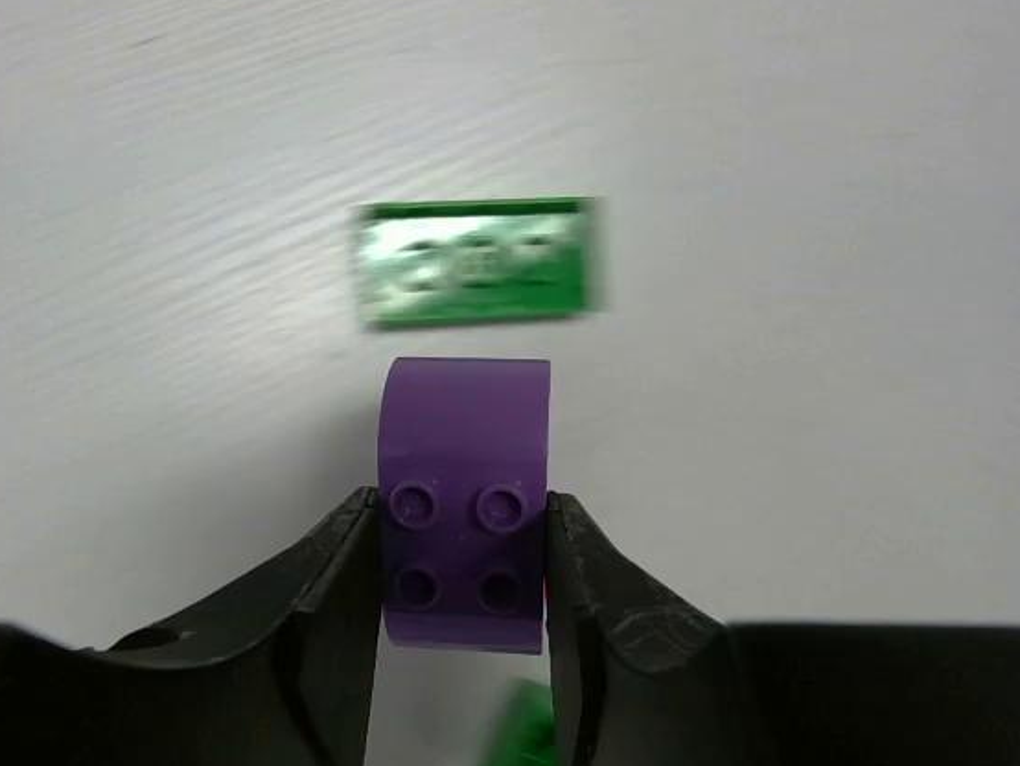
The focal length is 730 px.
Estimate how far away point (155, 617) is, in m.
0.197
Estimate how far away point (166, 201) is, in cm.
18.7
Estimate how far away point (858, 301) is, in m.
0.224
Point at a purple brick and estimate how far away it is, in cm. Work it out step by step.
Position in the image: (463, 420)
Opposite edges: (456, 646), (465, 359)
Size in the image = √((465 − 456)² + (646 − 359)²) = 287 px
Physical size ≈ 5.6 cm
Distance from the camera = focal length × physical size / size in the image = 730 × 5.6 / 287 = 14.2 cm
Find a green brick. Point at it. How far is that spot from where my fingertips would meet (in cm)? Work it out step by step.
Where the fingertips would meet: pixel (466, 510), depth ≈ 14.9 cm
Green brick: pixel (466, 260), depth ≈ 20.1 cm
Ahead = object depth − fingertip depth = 20.1 − 14.9 = 5.2 cm
Right of the fingertips ≈ -0.2 cm
Down from the fingertips ≈ -6.3 cm
Straight-line distance = √(ahead² + right² + down²) = √(5.2² + (-0.2)² + (-6.3)²) = 8.2 cm
